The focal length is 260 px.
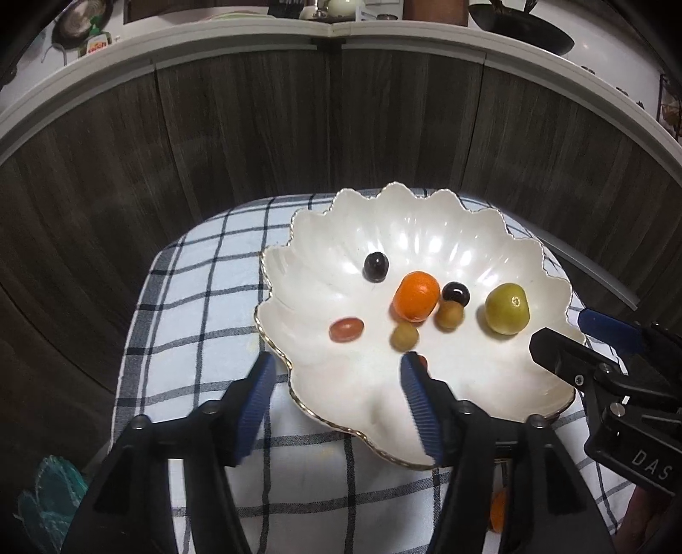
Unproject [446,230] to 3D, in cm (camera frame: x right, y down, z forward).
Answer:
(12.7, -6.9, 28.2)

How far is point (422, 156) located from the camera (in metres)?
0.539

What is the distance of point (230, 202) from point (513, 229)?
0.547 m

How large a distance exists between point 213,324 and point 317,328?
0.105 m

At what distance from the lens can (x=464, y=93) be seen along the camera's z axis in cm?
37.7

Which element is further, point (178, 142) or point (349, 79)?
point (349, 79)

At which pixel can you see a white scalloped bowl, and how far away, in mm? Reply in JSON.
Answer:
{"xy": [426, 230], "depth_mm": 287}

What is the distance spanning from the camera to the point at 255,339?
0.226 m

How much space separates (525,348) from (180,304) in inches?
13.92

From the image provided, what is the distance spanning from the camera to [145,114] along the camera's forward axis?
0.860ft

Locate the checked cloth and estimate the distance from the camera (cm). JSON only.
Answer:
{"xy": [205, 298], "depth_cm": 25.5}

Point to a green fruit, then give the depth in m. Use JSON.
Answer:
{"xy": [507, 308], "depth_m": 0.195}

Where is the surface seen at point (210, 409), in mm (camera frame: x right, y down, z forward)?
(-41, 39, 72)

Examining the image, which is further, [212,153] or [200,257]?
[212,153]

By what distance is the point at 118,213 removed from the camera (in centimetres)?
31.2

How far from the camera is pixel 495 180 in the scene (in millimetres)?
461

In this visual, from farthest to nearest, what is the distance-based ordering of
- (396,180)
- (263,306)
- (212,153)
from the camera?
(396,180) > (212,153) > (263,306)

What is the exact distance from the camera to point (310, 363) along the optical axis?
18.0 cm

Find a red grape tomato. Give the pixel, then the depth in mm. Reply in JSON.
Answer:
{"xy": [346, 329], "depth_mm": 213}

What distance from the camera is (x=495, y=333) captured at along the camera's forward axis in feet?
0.724

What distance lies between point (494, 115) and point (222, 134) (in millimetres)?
543
